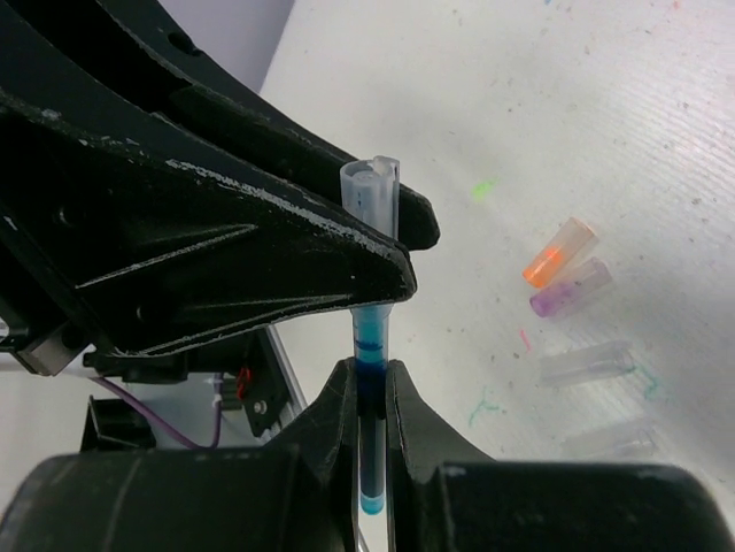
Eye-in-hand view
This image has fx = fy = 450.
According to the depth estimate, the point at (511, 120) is 26.7 cm from the camera.
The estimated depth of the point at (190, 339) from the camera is 11.4 cm.
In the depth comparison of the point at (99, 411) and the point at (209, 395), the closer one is the point at (209, 395).
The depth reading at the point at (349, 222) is 9.4 cm.
